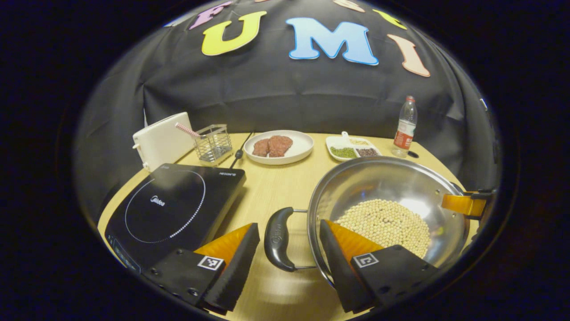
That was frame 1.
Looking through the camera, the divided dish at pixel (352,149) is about 409 millimetres away.
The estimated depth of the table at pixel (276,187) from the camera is 308 millimetres.
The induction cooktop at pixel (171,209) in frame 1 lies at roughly 167 millimetres from the camera.
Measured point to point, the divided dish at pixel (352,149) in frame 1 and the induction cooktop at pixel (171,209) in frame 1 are 485 millimetres apart.
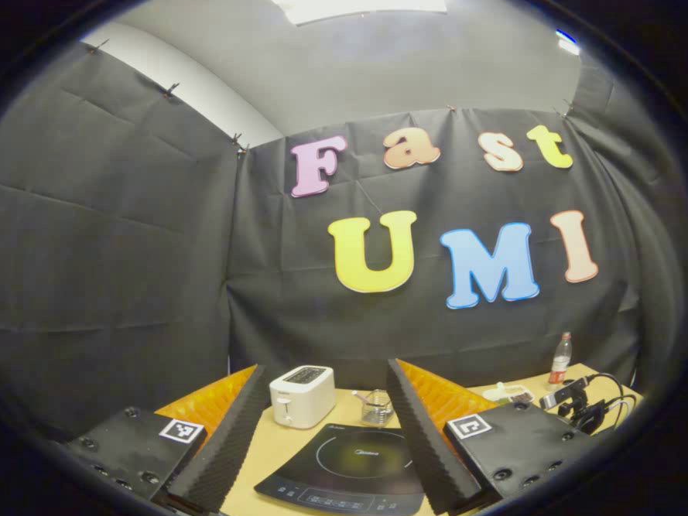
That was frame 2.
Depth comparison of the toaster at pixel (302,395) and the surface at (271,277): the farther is the surface at (271,277).
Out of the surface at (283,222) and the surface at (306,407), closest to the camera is the surface at (306,407).
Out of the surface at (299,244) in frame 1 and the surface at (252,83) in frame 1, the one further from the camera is the surface at (252,83) in frame 1.
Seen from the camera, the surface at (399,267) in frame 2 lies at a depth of 932 millimetres.
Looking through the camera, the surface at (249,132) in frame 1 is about 625 millimetres away.
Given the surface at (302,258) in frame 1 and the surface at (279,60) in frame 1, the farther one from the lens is the surface at (279,60) in frame 1.
